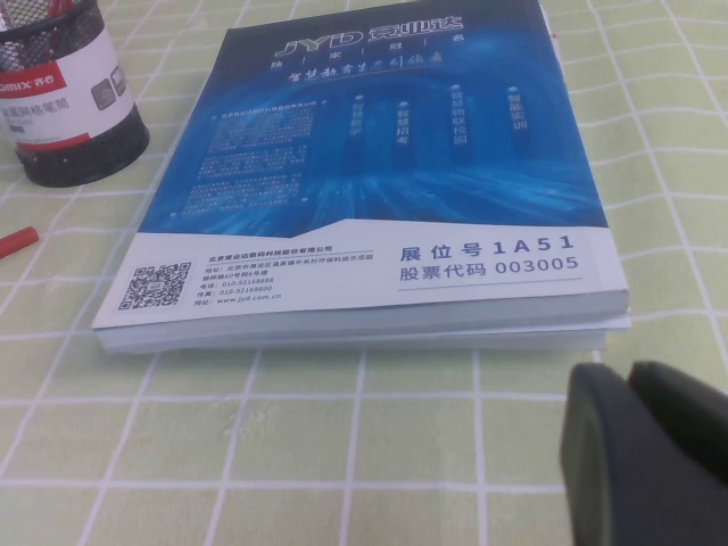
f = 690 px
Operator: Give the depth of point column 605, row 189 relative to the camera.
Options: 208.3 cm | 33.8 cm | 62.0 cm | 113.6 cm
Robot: 33.8 cm
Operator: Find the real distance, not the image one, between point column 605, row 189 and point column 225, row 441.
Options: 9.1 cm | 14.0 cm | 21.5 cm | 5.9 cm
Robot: 21.5 cm
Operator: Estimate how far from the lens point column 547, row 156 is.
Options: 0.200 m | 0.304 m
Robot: 0.304 m
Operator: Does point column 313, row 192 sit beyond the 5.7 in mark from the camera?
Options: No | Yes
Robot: Yes
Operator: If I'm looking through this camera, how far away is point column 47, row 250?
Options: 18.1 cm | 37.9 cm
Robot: 37.9 cm
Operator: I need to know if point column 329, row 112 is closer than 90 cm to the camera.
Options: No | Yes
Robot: Yes
